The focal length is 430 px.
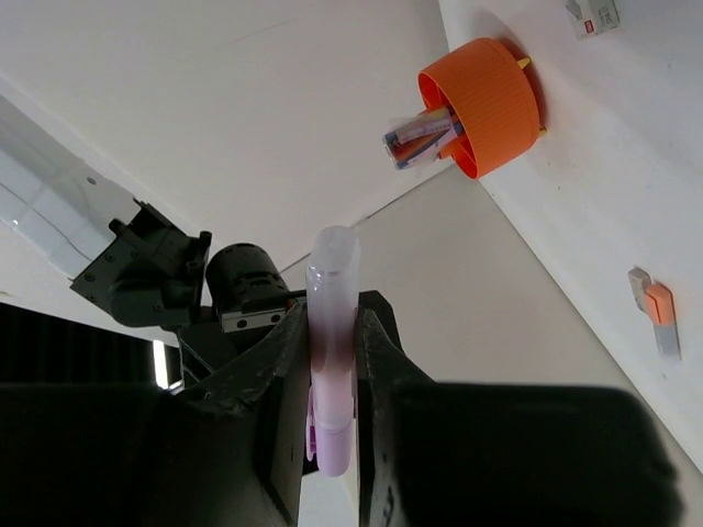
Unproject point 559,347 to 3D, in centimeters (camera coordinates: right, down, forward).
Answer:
(36.4, 14.0, 74.9)

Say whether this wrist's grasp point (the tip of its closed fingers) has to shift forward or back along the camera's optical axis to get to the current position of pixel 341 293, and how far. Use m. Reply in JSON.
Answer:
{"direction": "back", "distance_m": 0.030}

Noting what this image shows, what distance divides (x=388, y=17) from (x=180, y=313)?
1.903 feet

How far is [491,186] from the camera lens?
2.852 ft

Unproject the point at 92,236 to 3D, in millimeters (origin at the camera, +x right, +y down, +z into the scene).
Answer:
(-173, -21, 286)

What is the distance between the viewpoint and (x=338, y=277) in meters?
0.12

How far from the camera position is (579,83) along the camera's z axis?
0.38m

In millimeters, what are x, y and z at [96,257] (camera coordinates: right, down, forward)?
(-173, -7, 290)

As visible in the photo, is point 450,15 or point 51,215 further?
point 450,15

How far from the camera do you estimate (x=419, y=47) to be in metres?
0.73

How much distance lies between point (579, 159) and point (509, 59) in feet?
0.43

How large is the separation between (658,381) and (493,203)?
463 mm

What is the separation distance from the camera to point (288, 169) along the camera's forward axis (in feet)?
2.70

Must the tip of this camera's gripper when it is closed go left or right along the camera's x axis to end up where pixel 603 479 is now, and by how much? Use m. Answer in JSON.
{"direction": "right", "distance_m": 0.024}

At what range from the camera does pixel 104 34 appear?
0.55 meters

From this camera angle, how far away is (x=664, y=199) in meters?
0.36

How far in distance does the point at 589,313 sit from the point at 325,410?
0.68 m

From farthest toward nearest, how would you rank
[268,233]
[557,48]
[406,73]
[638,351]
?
1. [268,233]
2. [406,73]
3. [638,351]
4. [557,48]

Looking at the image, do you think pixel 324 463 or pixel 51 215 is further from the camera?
pixel 51 215

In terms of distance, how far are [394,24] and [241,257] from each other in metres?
0.53

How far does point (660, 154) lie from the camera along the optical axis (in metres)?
0.33

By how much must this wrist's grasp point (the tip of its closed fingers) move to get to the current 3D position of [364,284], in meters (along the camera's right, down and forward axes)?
(0.033, 0.021, 0.788)

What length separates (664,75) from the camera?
0.29 metres

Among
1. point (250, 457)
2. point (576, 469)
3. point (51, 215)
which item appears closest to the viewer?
point (576, 469)

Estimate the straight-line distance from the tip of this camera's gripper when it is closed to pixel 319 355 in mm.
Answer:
18

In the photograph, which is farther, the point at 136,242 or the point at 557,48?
the point at 557,48

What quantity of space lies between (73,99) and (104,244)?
1.402 feet
